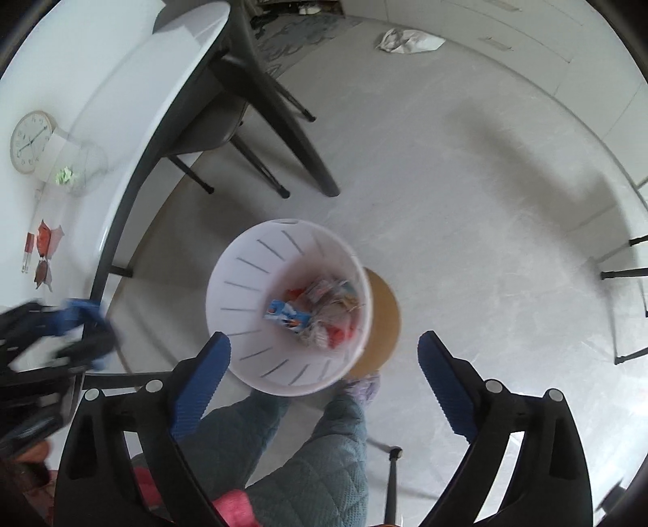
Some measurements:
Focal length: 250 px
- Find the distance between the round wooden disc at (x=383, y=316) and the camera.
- Somewhere near 55.6 cm.
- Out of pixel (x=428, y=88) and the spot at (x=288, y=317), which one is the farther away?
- I think pixel (x=428, y=88).
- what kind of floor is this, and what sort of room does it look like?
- It's a smooth pale grey floor in a home-like room with cabinets and a table.
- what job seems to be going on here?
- It looks like litter or wrappers are being gathered into a white bin.
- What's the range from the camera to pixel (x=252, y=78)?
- Estimated at 36.9 cm.
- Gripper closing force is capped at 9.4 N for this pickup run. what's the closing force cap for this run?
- 9.4 N
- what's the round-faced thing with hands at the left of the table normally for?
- It's a clock, used for telling the time.
